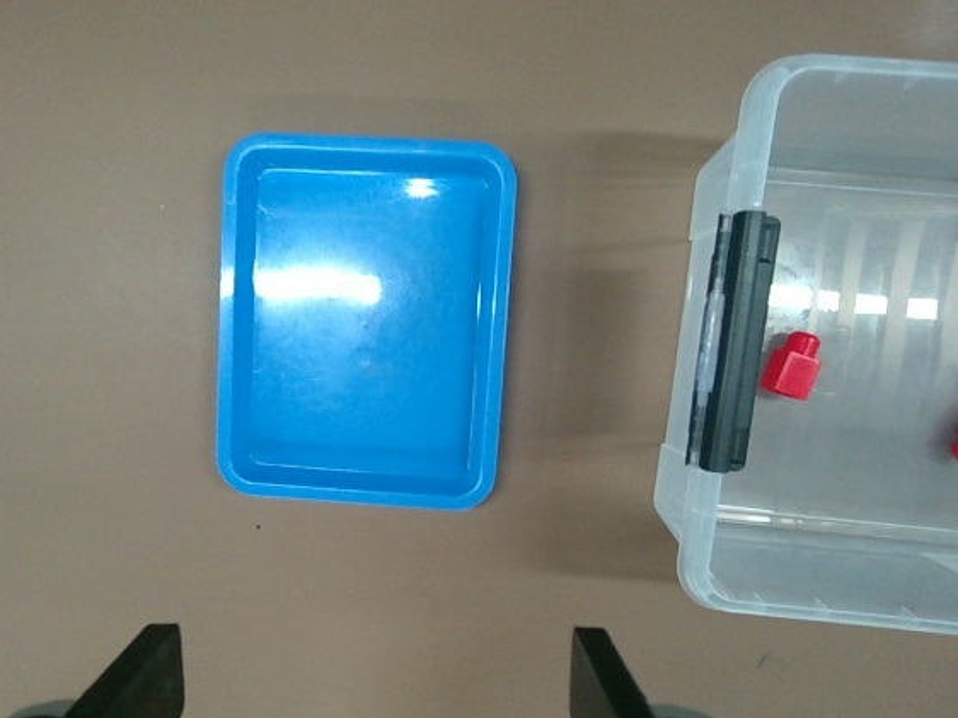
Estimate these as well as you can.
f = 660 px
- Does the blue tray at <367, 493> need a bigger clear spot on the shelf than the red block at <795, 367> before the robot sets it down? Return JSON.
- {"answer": "yes"}
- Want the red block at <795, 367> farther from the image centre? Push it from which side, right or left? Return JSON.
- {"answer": "left"}
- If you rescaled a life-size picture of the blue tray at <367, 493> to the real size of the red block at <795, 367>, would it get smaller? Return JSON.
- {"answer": "yes"}
